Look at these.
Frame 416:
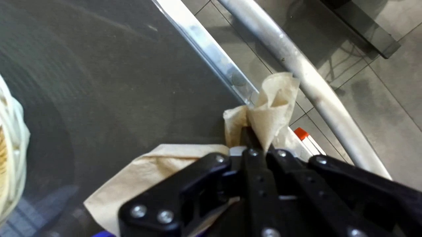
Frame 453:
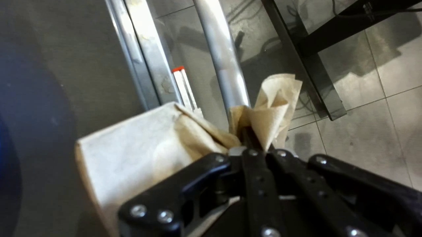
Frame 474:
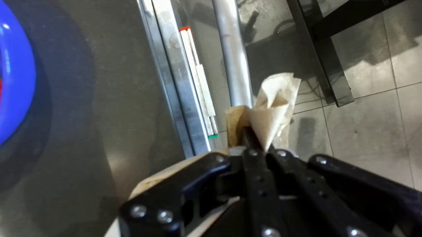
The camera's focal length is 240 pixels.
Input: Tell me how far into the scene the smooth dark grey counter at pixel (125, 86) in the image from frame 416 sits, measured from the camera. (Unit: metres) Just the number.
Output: 0.177
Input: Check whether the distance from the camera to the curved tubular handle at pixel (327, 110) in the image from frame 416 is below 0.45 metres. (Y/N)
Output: Y.
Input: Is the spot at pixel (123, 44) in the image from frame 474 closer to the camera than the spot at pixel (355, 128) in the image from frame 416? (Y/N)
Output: Y.
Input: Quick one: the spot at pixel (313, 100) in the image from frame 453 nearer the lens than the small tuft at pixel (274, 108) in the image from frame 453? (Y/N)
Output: N.
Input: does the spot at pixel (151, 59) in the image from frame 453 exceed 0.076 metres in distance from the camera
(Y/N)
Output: Y.
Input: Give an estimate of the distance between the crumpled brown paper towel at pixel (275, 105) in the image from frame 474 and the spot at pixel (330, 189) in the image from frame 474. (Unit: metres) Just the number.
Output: 0.063
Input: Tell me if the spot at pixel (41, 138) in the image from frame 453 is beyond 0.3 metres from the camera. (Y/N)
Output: N.
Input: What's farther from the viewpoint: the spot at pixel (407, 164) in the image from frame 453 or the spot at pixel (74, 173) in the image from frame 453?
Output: spot at pixel (407, 164) in the image from frame 453
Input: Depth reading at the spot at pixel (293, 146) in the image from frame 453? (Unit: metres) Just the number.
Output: 1.028
